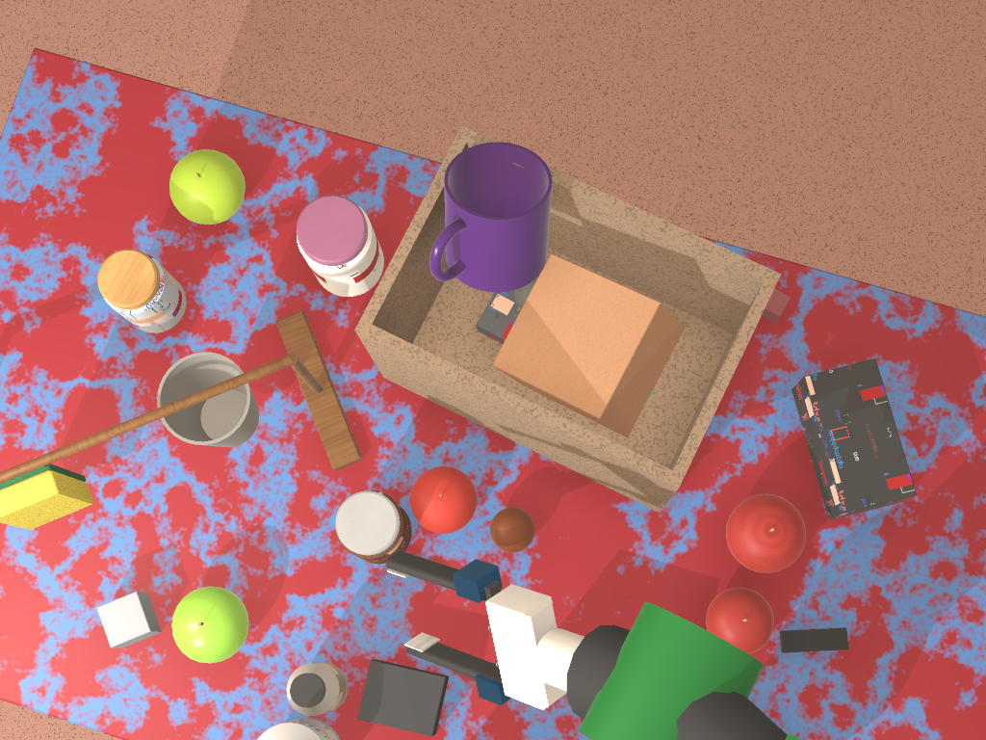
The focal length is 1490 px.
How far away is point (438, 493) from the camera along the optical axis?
138.2 cm

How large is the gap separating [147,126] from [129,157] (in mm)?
37

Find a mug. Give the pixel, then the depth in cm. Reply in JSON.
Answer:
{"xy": [489, 239], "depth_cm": 122.4}

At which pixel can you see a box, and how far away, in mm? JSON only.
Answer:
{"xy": [853, 439], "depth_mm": 1362}

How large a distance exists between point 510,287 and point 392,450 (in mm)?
257

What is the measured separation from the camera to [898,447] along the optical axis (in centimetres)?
135.9

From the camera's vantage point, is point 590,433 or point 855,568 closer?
point 590,433

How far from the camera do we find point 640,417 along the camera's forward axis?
1.444 meters

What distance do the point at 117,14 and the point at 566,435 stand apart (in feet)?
4.433

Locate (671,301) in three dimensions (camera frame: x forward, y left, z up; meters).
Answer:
(1.448, -0.174, 0.067)

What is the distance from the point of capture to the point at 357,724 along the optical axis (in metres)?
1.403

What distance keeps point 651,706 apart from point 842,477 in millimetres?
406

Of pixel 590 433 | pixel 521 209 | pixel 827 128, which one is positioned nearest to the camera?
pixel 590 433

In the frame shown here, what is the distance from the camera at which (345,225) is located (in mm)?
1361

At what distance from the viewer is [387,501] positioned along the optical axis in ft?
4.370

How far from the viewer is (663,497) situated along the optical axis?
1.313m

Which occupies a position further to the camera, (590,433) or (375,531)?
(375,531)

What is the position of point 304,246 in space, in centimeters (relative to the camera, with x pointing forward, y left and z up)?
(135.9, 17.2, 11.3)

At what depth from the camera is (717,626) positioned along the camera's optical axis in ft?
4.461
